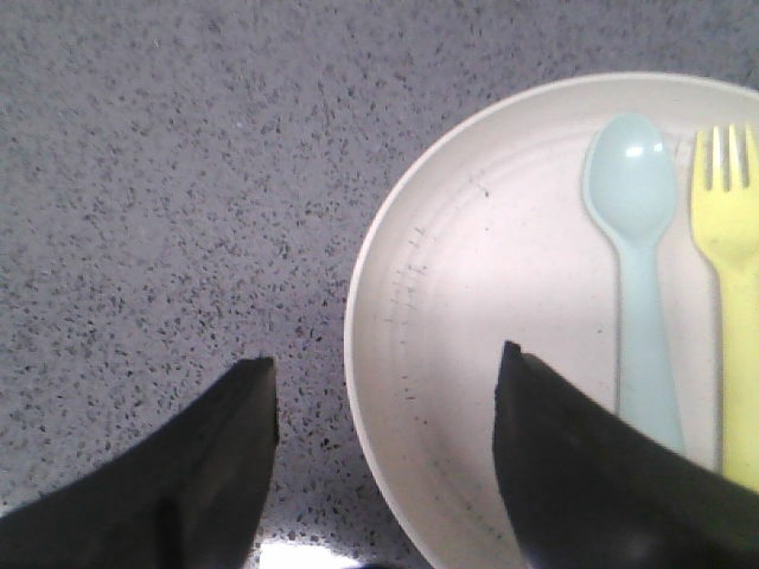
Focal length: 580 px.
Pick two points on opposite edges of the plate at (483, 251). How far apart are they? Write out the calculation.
Actual size ≈ 13.3 cm
Edges: (348, 294), (718, 342)
Size in the image = √((718 − 348)² + (342 − 294)²) = 373 px
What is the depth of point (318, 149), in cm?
26.1
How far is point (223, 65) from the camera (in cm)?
28.6
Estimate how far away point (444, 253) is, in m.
0.232
